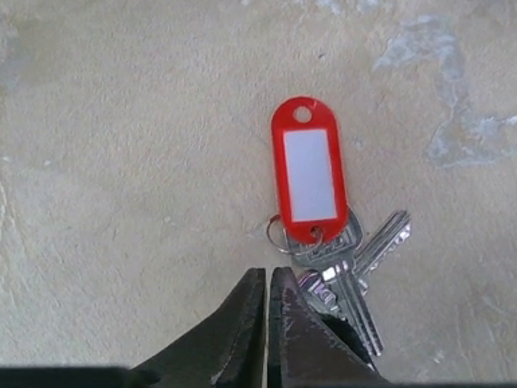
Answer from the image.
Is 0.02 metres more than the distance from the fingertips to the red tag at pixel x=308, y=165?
No
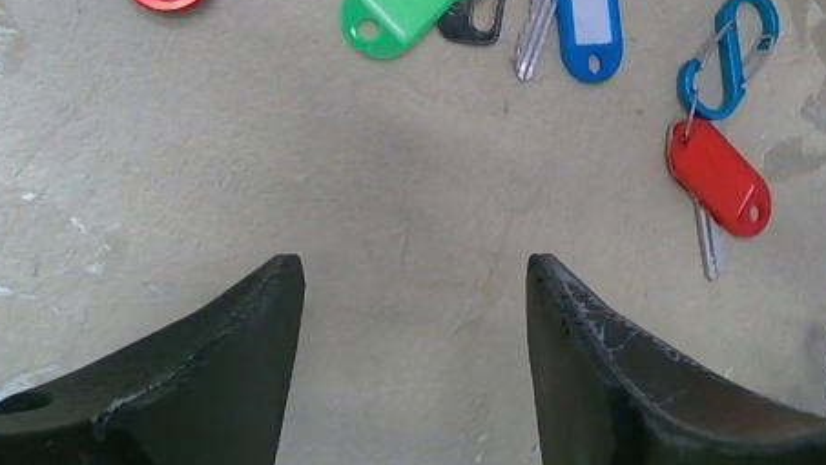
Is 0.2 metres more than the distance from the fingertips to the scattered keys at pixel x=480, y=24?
Yes
